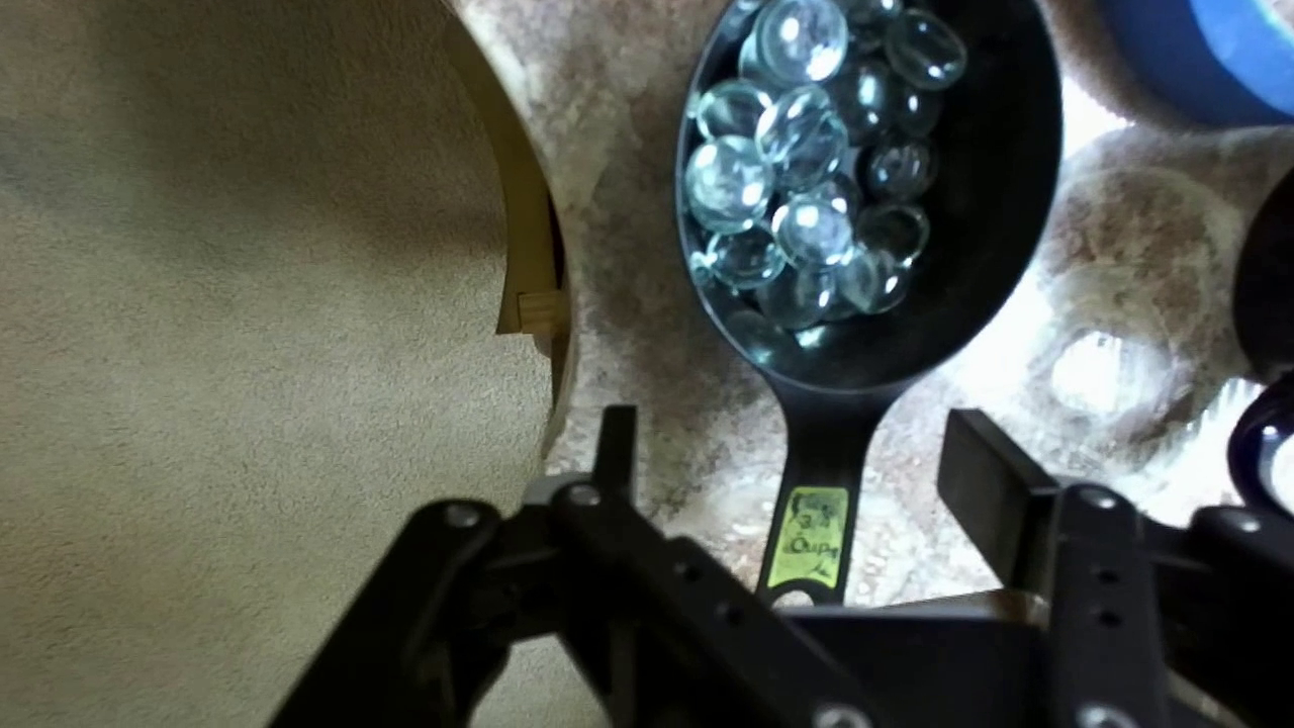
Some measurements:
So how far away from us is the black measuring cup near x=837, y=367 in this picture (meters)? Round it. 0.17 m.
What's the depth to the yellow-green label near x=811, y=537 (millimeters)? 172 mm.
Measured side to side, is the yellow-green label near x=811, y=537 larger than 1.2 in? No.
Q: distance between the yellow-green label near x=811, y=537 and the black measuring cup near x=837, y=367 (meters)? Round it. 0.04 m.
